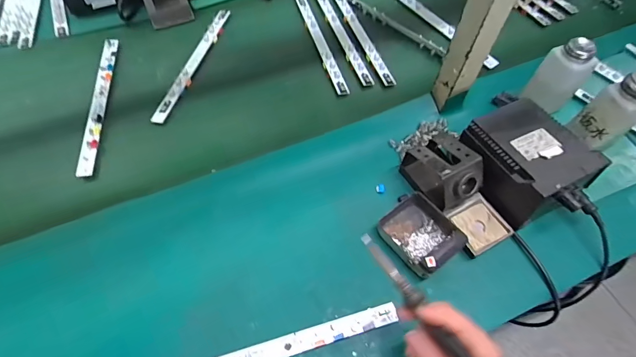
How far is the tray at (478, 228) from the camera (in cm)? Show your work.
Edges: (464, 200), (493, 246)
True size ≈ 7.3 cm
Apparent size = √((493 - 464)² + (246 - 200)²) = 54 px
Focal length ≈ 370 px
Distance = focal length · true size / apparent size = 370 · 7.3 / 54 = 50.0 cm
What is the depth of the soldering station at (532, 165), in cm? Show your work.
Edges: (500, 214), (602, 152)
True size ≈ 16.2 cm
Apparent size = √((602 - 500)² + (214 - 152)²) = 119 px
Distance = focal length · true size / apparent size = 370 · 16.2 / 119 = 50.4 cm
